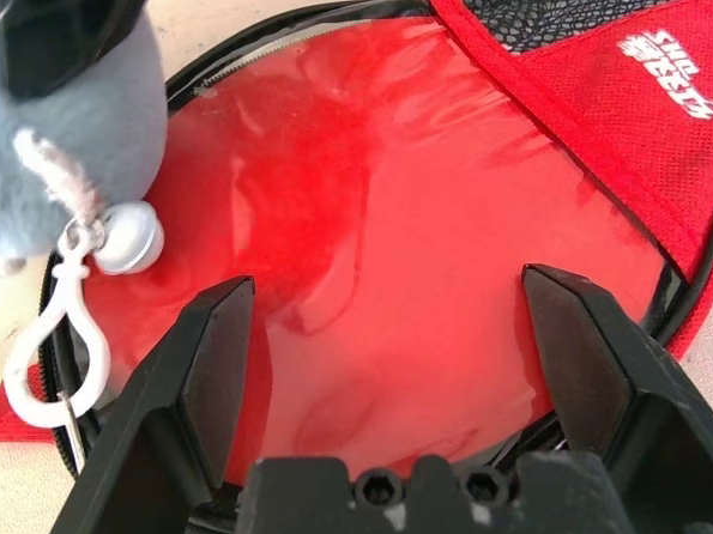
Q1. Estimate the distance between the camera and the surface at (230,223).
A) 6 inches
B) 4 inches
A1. A)

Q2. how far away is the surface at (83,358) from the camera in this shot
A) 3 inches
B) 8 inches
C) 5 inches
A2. C)

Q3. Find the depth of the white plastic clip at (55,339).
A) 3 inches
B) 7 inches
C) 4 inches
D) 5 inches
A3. D)

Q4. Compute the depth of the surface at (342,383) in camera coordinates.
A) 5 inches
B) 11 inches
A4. A)

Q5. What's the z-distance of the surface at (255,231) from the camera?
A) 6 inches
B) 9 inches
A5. A)

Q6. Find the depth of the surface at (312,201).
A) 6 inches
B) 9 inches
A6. A)

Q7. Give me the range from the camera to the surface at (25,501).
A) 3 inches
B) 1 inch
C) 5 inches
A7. C)

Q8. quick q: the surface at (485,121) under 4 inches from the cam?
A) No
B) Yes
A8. A)

